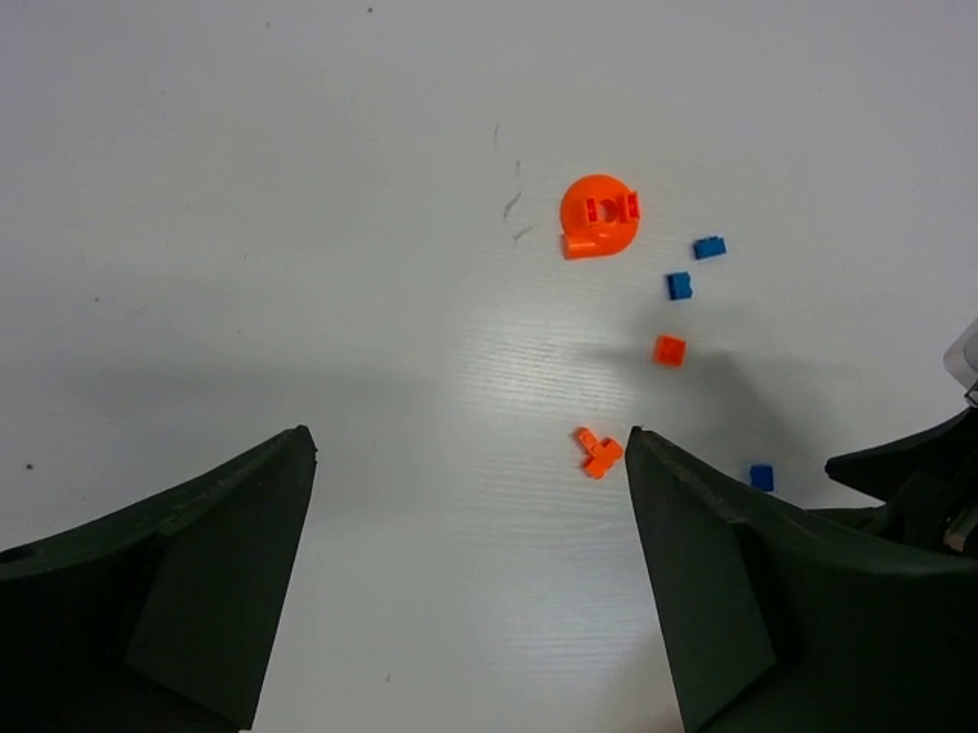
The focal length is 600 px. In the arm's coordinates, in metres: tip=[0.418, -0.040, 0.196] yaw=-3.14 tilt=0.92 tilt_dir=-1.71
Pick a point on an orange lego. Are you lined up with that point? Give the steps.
Orange lego: at (599, 206)
Going straight down, the gripper lands at: (420, 413)
Gap right in the picture ≈ 0.101 m
Gap up in the picture ≈ 0.117 m
Picture right, in the arm's axes = (cos(yaw), sin(yaw)) = (cos(-3.14), sin(-3.14)) = (-1.000, -0.002)
Picture up, in the arm's axes = (-sin(yaw), cos(yaw)) = (0.002, -1.000)
Move = gap right * picture right + gap up * picture up = 0.101 * (-1.000, -0.002) + 0.117 * (0.002, -1.000) = (-0.101, -0.117) m
New position = tip + move = (0.418, -0.040) + (-0.101, -0.117) = (0.317, -0.157) m
Distance to move = sqrt((-0.101)^2 + (-0.117)^2) = 0.155 m
Lined up (within 0.02 m)? 0.155 >= 0.02, so no
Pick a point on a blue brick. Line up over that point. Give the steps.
Blue brick: at (705, 248)
Going straight down, the gripper lands at: (420, 413)
Gap right in the picture ≈ 0.166 m
Gap up in the picture ≈ 0.096 m
Picture right, in the arm's axes = (cos(yaw), sin(yaw)) = (cos(-3.14), sin(-3.14)) = (-1.000, -0.002)
Picture up, in the arm's axes = (-sin(yaw), cos(yaw)) = (0.002, -1.000)
Move = gap right * picture right + gap up * picture up = 0.166 * (-1.000, -0.002) + 0.096 * (0.002, -1.000) = (-0.166, -0.096) m
New position = tip + move = (0.418, -0.040) + (-0.166, -0.096) = (0.252, -0.136) m
Distance to move = sqrt((-0.166)^2 + (-0.096)^2) = 0.192 m
Lined up before moving (within 0.02 m)? 0.192 >= 0.02, so no
